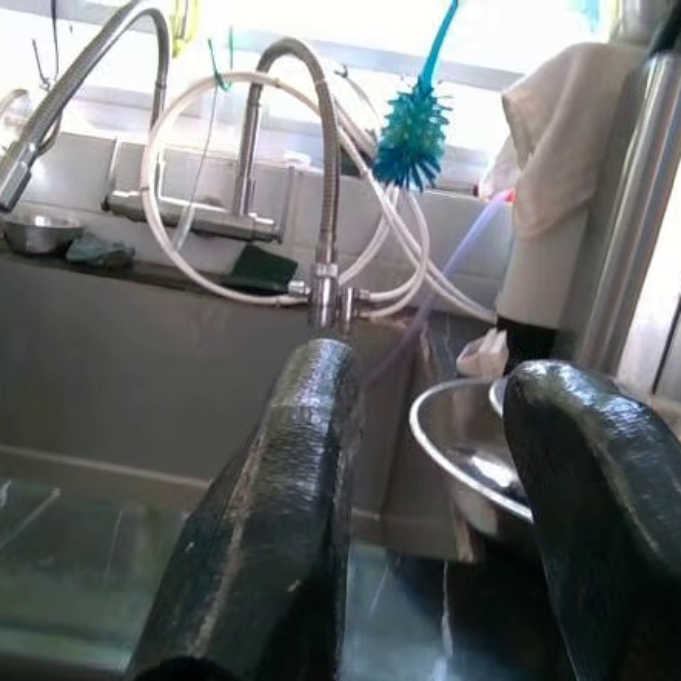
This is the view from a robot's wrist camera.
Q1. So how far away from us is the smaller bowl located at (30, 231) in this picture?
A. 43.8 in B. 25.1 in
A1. B.

